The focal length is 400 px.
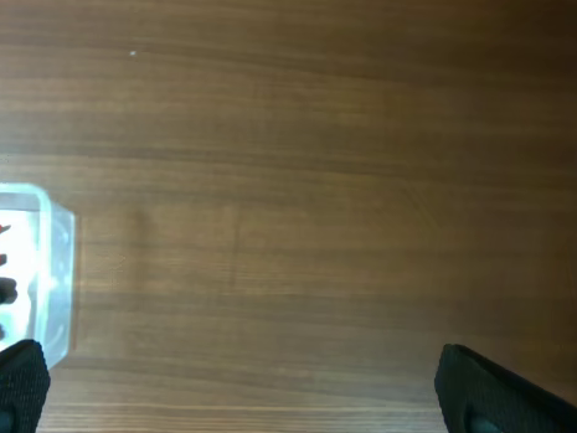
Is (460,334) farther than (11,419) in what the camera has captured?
Yes

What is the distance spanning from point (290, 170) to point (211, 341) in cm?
21.0

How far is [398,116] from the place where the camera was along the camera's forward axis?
1.625 ft

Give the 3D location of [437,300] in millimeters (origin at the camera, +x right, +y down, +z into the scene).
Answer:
(166, 95, 474)

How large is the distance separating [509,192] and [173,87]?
0.415 m

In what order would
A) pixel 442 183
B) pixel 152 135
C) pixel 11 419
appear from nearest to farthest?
pixel 11 419
pixel 152 135
pixel 442 183

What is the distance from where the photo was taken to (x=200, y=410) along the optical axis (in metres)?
0.420

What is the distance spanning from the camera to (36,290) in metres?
0.404

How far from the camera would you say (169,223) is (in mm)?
438

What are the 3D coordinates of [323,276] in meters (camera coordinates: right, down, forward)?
(0.037, 0.066, 0.458)

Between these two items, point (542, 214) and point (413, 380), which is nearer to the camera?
point (413, 380)

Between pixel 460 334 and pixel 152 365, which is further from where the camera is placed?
pixel 460 334

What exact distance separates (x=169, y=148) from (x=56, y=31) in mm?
198

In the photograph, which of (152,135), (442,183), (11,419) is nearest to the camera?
(11,419)

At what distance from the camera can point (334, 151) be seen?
0.478 metres

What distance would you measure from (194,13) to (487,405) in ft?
1.659

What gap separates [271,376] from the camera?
43.6 cm

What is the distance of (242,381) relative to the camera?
430 millimetres

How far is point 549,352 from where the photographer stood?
0.487m

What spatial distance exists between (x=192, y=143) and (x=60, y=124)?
154 millimetres

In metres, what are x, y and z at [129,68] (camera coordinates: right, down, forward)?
(-0.187, -0.174, 0.453)

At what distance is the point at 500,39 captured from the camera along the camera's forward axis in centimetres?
52.8

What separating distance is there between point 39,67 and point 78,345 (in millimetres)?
321
